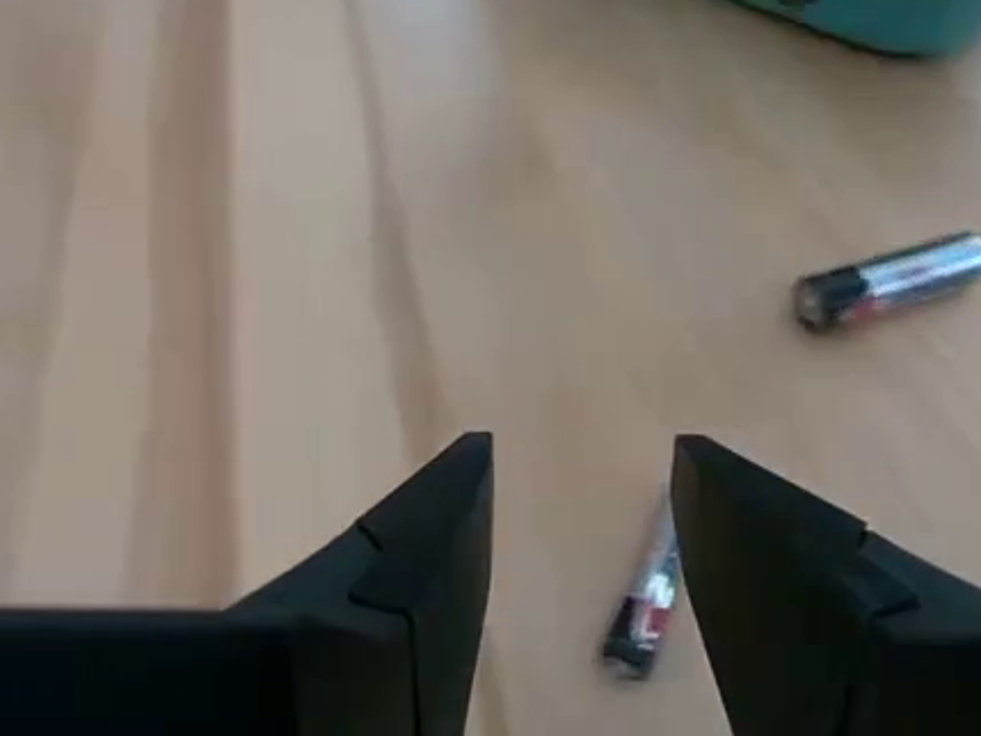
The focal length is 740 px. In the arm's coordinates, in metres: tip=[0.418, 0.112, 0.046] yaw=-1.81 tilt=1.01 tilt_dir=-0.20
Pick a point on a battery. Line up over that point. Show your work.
Battery: at (927, 270)
Going straight down, the gripper lands at: (588, 577)
Gap right in the picture ≈ 0.090 m
Gap up in the picture ≈ 0.073 m
Picture right, in the arm's axes = (cos(yaw), sin(yaw)) = (cos(-1.81), sin(-1.81)) = (-0.237, -0.972)
Picture up, in the arm's axes = (-sin(yaw), cos(yaw)) = (0.972, -0.237)
Move = gap right × picture right + gap up × picture up = 0.090 × (-0.237, -0.972) + 0.073 × (0.972, -0.237) = (0.050, -0.105) m
Target = tip + move = (0.418, 0.112) + (0.050, -0.105) = (0.468, 0.007) m
Length of the move = √(0.050² + (-0.105)²) = 0.116 m
Lined up already (within 0.02 m)? 0.116 ≥ 0.02, so no
